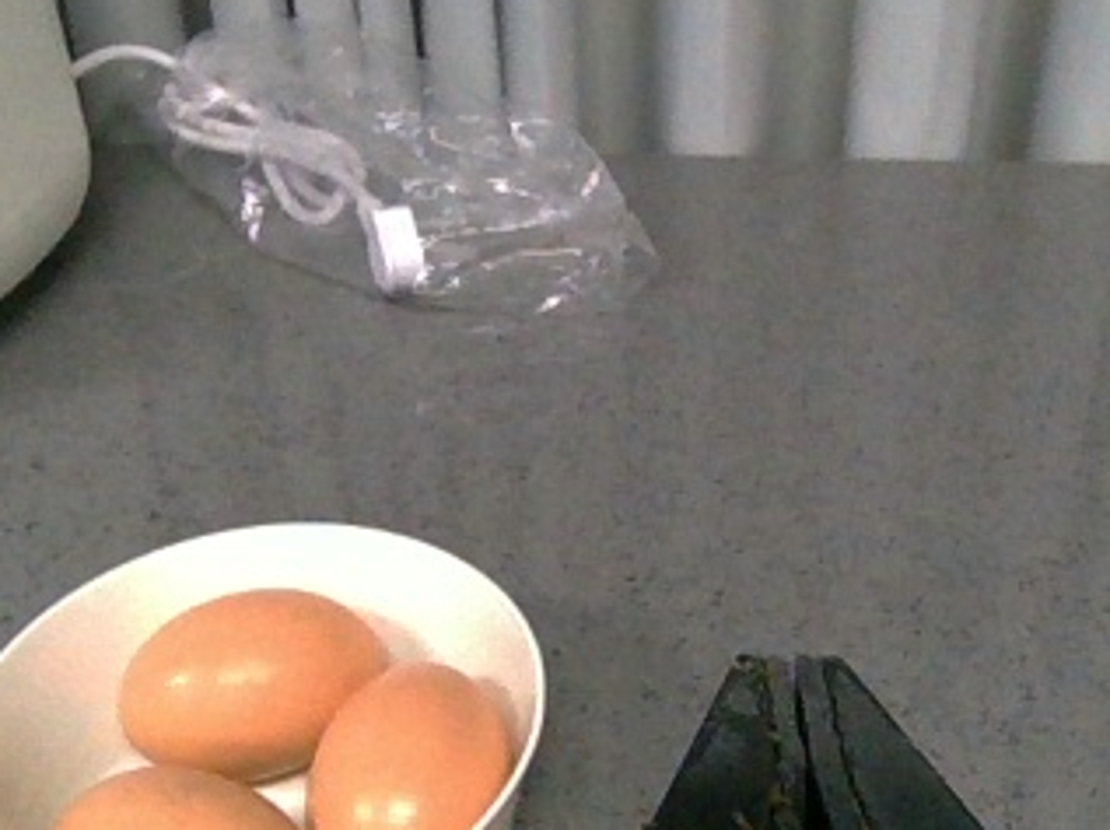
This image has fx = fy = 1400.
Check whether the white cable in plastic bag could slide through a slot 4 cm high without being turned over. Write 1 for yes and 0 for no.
0
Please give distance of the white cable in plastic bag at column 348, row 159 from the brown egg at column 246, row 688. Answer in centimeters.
31.4 cm.
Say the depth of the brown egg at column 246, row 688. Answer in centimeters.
30.0 cm.
